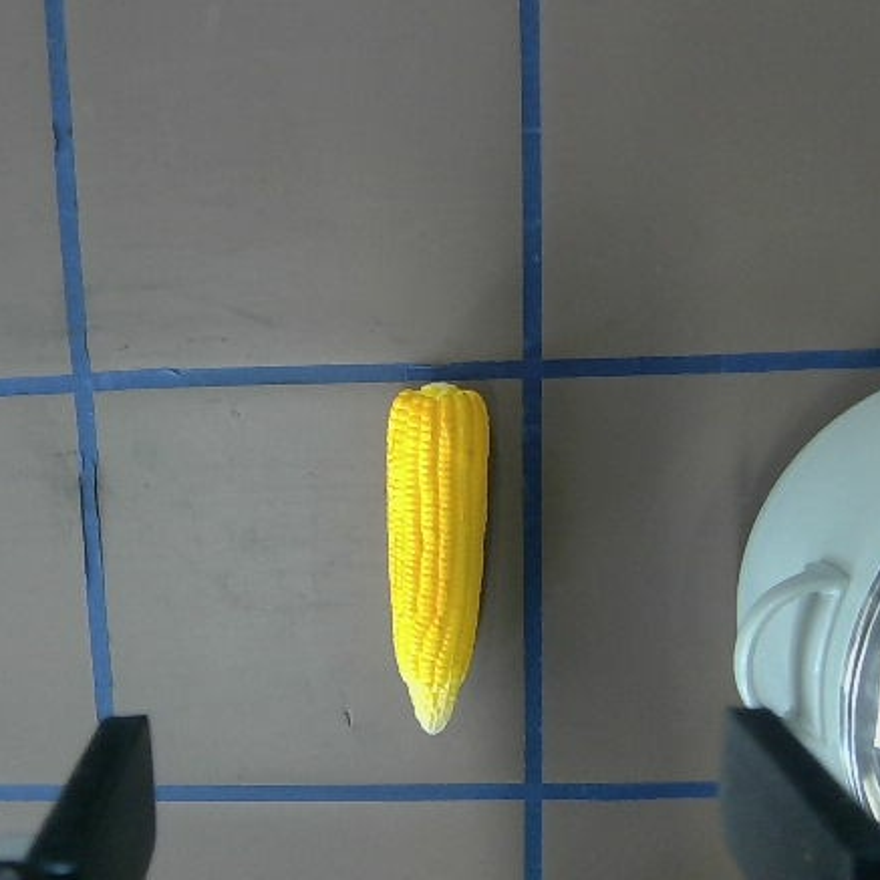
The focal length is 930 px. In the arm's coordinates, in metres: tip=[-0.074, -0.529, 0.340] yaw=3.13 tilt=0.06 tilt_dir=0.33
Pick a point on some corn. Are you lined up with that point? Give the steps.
Corn: pixel (437, 431)
Going straight down, the gripper lands at: (417, 442)
Gap right in the picture: about 0.011 m
Gap up in the picture: about 0.005 m
Picture right, in the arm's axes = (cos(yaw), sin(yaw)) = (cos(3.13), sin(3.13)) = (-1.000, 0.012)
Picture up, in the arm's axes = (-sin(yaw), cos(yaw)) = (-0.012, -1.000)
Move = gap right * picture right + gap up * picture up = 0.011 * (-1.000, 0.012) + 0.005 * (-0.012, -1.000) = (-0.011, -0.005) m
New position = tip + move = (-0.074, -0.529) + (-0.011, -0.005) = (-0.085, -0.534) m
Distance to move = sqrt((-0.011)^2 + (-0.005)^2) = 0.012 m
Lined up (within 0.02 m)? 0.012 < 0.02, so yes
